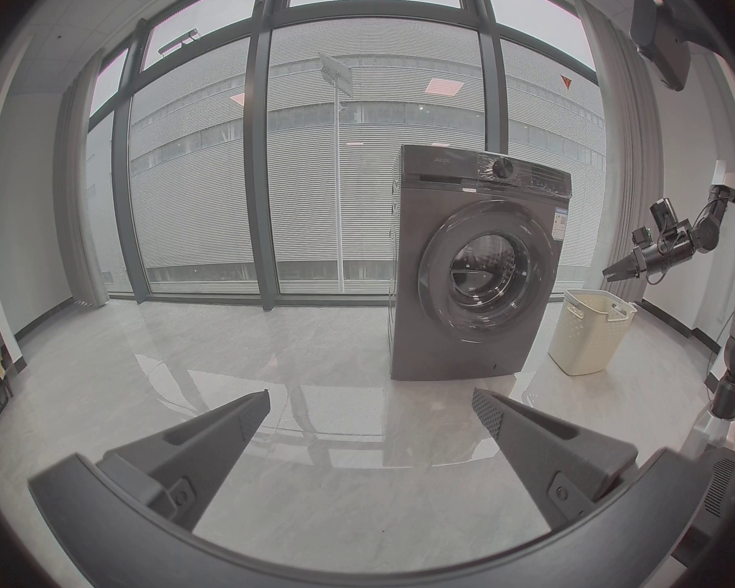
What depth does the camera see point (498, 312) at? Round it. It's roughly 68 centimeters from the lens.
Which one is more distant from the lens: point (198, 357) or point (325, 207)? That's point (325, 207).
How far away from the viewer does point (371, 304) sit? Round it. Somewhere near 145 centimeters.
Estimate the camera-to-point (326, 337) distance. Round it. 112 centimeters or so.
